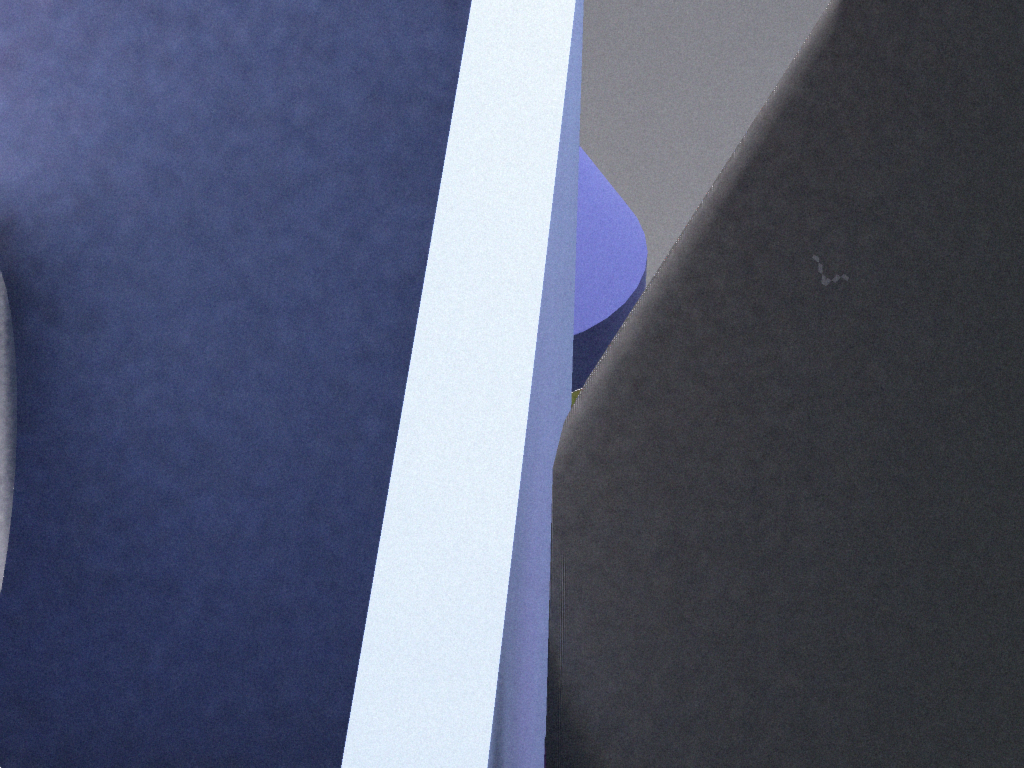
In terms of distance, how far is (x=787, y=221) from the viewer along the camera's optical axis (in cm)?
22.0

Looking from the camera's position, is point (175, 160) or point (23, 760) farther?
point (23, 760)

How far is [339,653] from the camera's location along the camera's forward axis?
43.9cm

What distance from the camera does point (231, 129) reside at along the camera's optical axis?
0.377 m

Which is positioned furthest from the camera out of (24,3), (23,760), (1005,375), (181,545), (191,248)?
(23,760)

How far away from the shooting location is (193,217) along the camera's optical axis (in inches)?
15.22

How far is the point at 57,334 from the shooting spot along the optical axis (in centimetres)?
40.2

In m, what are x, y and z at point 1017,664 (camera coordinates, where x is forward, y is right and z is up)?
(0.217, 0.040, -0.022)

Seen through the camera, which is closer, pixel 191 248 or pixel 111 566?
pixel 191 248

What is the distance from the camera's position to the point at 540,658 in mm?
355

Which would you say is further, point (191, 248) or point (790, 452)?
point (191, 248)

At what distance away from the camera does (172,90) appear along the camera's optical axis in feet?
1.224

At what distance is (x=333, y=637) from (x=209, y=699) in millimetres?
26

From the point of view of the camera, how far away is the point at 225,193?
0.383 m

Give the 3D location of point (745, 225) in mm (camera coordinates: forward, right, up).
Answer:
(225, 19, 13)

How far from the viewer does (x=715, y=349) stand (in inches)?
8.91

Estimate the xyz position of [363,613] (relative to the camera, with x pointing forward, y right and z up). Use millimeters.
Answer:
(433, -23, -36)

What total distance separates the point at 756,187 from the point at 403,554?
0.201 ft

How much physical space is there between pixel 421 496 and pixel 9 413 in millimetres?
135

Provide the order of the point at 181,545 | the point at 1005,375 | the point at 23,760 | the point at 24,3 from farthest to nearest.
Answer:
the point at 23,760 > the point at 181,545 > the point at 24,3 > the point at 1005,375

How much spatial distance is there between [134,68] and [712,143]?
1.868m

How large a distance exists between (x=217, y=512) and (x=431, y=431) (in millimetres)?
146
